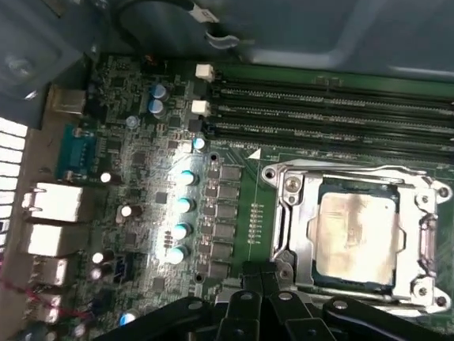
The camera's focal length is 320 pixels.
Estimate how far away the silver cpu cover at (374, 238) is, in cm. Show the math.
Real span ≈ 8.2 cm
Opposite edges: (274, 232), (434, 242)
Apparent span = √((434 − 274)² + (242 − 232)²) = 160 px
Distance = focal length × real span ÷ apparent span = 320 × 8.2 ÷ 160 = 16.4 cm
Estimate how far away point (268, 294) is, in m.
0.12
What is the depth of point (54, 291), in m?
0.16
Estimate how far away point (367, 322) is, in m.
0.10
